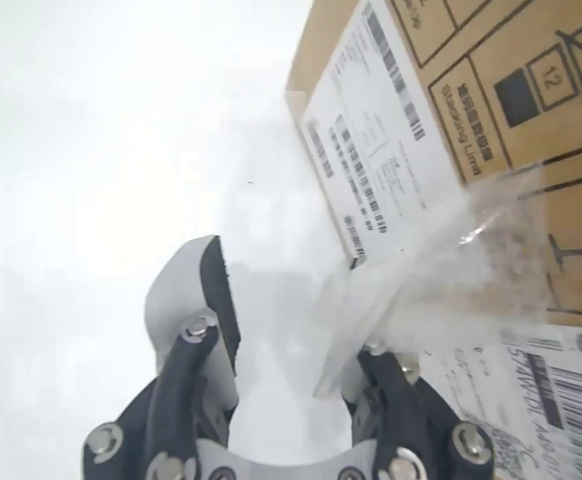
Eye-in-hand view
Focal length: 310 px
Of the two, pixel (77, 17) and pixel (547, 160), which is closest to the camera? pixel (547, 160)
Of the two, pixel (387, 384) and pixel (38, 395), which is closest to the camera? pixel (387, 384)
Of the two, pixel (488, 148) and pixel (67, 425), which is closest to the camera? pixel (488, 148)
I need to know if pixel (72, 255) is closer than 70 mm to the camera. no
